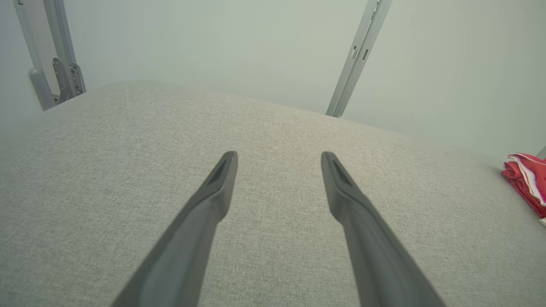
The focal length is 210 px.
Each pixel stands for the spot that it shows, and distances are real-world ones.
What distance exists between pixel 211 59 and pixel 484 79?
0.89m

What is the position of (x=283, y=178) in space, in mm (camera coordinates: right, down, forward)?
(13, 36, 256)

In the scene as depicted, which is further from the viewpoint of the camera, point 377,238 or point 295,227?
point 295,227

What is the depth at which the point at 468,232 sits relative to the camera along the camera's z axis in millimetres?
247

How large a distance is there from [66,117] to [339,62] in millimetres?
658

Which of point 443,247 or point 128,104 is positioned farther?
point 128,104

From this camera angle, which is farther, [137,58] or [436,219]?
[137,58]

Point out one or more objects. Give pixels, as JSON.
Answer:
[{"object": "garment", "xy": [527, 181]}]

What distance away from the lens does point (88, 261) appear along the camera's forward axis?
0.492 feet

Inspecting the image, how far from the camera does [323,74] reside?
66.8 centimetres

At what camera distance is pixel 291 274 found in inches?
6.87

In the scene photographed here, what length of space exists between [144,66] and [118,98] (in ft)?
1.35

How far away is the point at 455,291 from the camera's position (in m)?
0.19

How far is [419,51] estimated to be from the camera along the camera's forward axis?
619mm

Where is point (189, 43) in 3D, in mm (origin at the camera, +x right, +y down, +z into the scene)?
(-254, -322, 623)

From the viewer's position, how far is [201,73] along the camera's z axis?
670 millimetres

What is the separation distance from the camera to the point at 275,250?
7.35 inches

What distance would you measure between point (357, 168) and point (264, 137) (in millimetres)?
144
